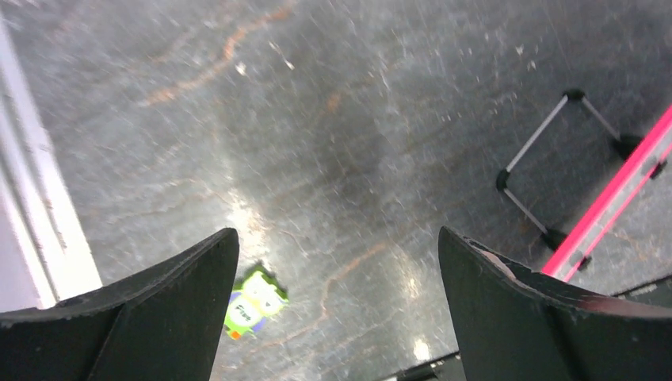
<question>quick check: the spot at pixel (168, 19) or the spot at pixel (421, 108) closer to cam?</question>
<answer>the spot at pixel (168, 19)</answer>
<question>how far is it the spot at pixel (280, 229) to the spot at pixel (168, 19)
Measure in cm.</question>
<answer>22.8 cm</answer>
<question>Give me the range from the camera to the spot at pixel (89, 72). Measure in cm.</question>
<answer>30.8 cm</answer>
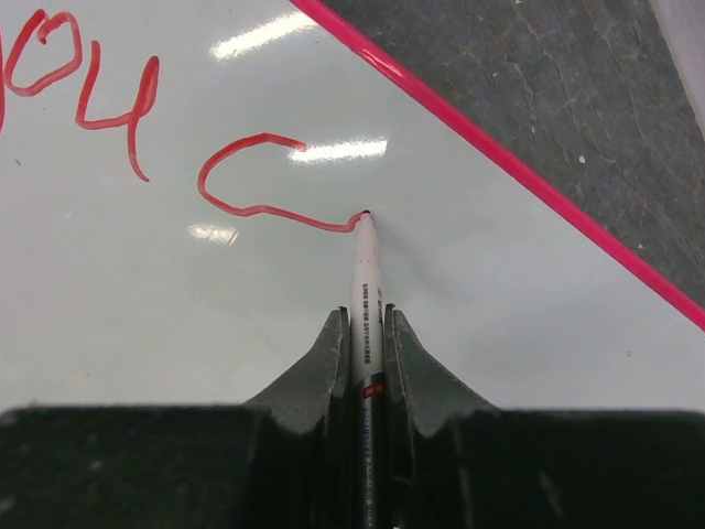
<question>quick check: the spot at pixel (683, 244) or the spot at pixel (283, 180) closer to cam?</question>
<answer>the spot at pixel (283, 180)</answer>
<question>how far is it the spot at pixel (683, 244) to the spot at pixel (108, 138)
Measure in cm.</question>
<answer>48.6 cm</answer>
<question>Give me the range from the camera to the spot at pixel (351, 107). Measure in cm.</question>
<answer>17.1 cm</answer>
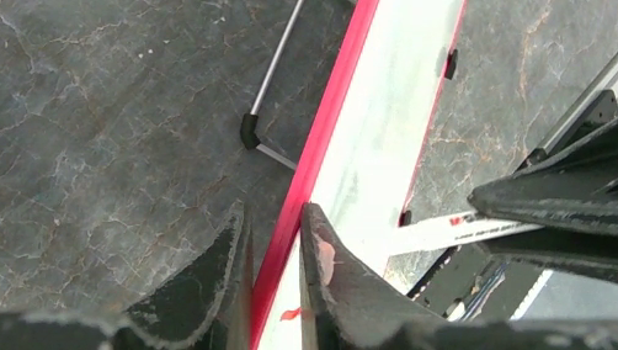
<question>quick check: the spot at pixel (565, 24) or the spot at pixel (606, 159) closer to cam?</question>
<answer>the spot at pixel (606, 159)</answer>
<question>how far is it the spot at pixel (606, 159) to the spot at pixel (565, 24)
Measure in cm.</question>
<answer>55.2 cm</answer>
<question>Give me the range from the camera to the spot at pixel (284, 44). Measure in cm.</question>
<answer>40.5 cm</answer>
